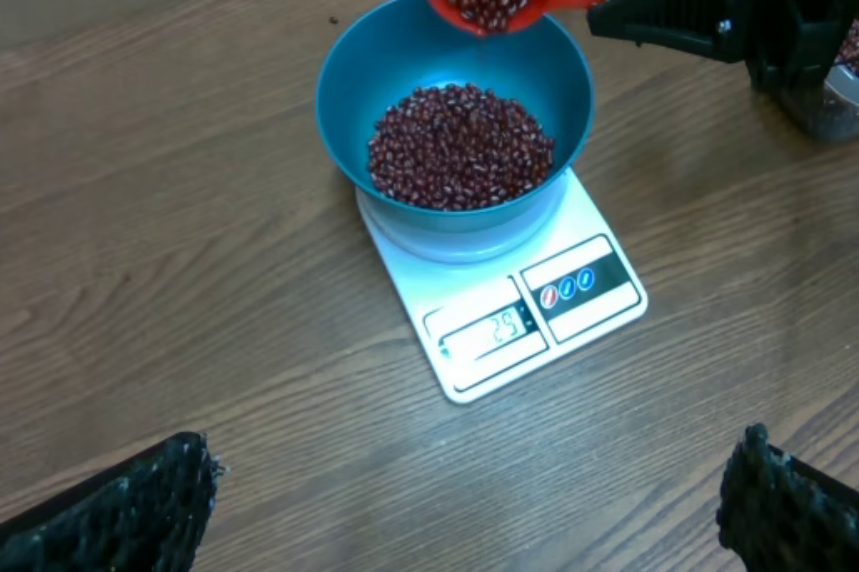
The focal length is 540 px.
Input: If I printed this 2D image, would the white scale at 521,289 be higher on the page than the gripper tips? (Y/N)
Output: Y
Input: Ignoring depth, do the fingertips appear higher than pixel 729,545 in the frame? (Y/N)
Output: Y
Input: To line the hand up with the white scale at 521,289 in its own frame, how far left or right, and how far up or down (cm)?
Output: 3.0 cm right; 9.9 cm down
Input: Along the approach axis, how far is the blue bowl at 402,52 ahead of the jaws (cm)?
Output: 33.4 cm
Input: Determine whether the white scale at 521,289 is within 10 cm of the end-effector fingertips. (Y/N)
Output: N
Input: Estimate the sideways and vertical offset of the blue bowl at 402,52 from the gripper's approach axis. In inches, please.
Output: 2.0 in left; 1.8 in up
